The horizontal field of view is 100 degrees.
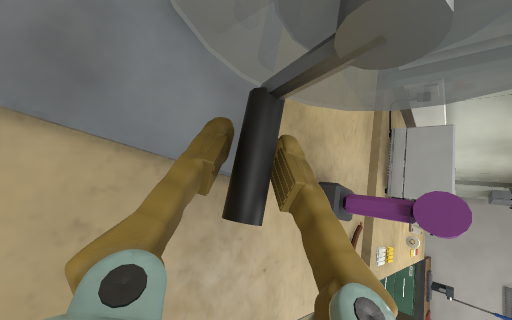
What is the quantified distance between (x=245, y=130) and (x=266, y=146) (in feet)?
0.048

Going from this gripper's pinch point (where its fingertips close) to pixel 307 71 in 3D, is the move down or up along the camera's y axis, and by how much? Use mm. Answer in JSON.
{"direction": "up", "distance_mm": 31}

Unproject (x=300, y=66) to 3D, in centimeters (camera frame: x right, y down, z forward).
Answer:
(2.0, -4.2, 9.7)

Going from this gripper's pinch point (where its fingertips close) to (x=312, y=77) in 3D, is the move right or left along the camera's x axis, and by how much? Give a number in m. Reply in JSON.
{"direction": "right", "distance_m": 0.028}

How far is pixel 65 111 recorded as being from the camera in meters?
0.130

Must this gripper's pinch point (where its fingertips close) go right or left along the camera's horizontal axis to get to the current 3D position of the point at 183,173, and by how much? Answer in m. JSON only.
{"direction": "left", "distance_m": 0.026}

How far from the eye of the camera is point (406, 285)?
2112 millimetres

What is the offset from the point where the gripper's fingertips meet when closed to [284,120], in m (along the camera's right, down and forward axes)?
(0.045, -0.051, 0.188)

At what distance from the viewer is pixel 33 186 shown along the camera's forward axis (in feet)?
0.428

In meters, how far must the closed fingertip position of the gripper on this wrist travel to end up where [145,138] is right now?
0.086

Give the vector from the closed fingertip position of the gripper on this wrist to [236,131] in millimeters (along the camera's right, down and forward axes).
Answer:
(-18, -23, 97)

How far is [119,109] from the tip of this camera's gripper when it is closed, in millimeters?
97

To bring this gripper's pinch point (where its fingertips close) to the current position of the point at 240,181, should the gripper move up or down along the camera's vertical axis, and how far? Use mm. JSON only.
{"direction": "down", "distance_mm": 19}

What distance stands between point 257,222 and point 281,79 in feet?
0.237

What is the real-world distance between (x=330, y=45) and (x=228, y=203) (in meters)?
0.083

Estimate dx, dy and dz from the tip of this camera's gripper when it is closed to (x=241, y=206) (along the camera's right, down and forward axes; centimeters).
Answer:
(-0.4, 3.1, -2.9)

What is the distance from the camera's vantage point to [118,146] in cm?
16.3

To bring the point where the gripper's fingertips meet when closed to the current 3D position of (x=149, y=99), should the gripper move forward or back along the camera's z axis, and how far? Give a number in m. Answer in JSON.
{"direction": "forward", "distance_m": 0.031}

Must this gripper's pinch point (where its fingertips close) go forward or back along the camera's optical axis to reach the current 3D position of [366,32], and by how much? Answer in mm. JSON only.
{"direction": "back", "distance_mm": 67}

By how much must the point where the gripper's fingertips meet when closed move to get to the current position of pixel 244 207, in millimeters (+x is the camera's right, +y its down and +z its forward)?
(-2, 31, -29)
